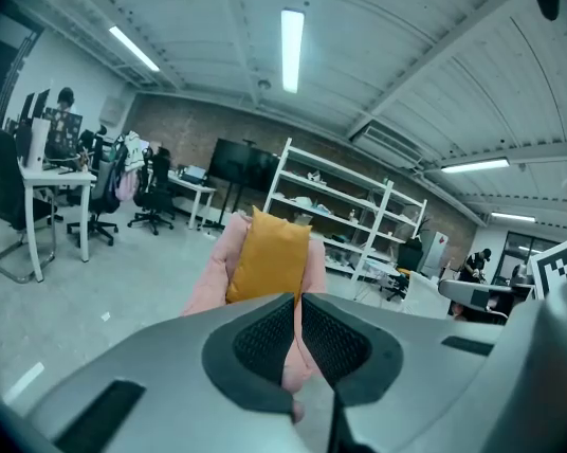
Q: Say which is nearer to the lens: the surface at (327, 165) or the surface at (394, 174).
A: surface at (327, 165)
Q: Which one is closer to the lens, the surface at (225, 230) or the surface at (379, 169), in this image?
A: surface at (225, 230)
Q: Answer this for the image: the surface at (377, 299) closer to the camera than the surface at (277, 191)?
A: Yes.
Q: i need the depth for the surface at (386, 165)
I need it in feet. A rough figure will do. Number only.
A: 10
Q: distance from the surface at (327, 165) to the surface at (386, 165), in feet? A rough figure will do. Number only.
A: 5
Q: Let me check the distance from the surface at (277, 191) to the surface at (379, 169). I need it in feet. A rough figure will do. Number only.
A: 8
